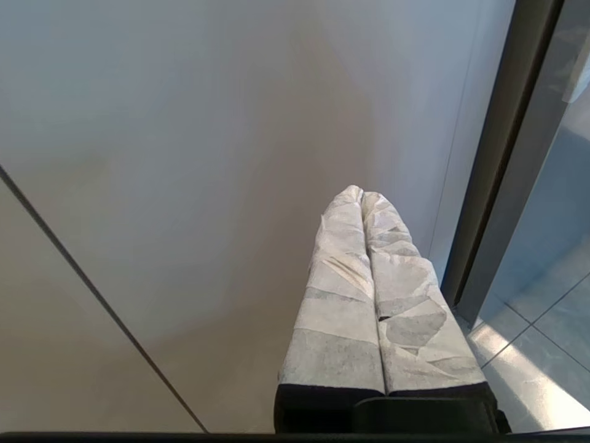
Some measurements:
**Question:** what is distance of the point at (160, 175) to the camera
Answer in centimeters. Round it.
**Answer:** Looks like 32 centimetres.

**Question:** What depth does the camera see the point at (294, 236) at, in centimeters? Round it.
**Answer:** The point at (294, 236) sits about 45 centimetres away.

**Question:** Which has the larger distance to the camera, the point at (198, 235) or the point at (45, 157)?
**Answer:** Farther: the point at (198, 235)

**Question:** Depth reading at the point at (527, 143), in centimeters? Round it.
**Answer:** 55 centimetres or so.

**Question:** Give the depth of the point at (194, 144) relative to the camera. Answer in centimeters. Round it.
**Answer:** It's about 32 centimetres away.

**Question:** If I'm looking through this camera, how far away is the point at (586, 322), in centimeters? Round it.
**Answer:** Its depth is about 88 centimetres.

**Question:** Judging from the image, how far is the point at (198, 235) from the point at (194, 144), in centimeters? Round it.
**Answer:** Somewhere around 9 centimetres.

